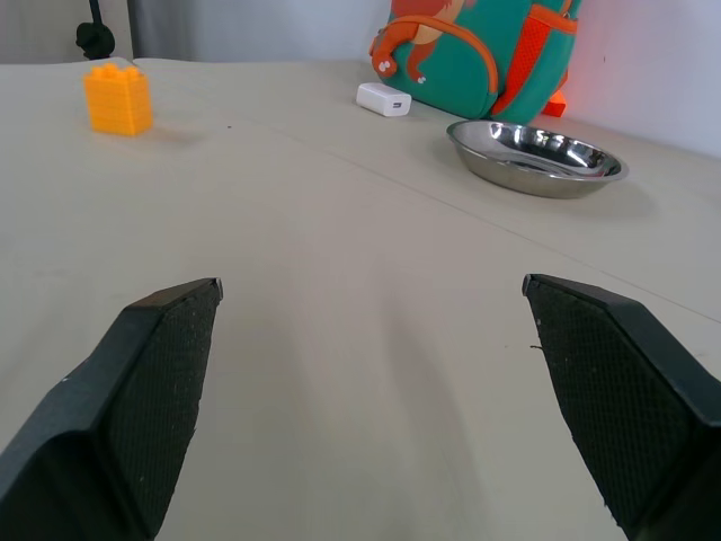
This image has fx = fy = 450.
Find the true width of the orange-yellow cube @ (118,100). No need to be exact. 4 cm
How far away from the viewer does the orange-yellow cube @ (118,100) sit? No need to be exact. 32 cm
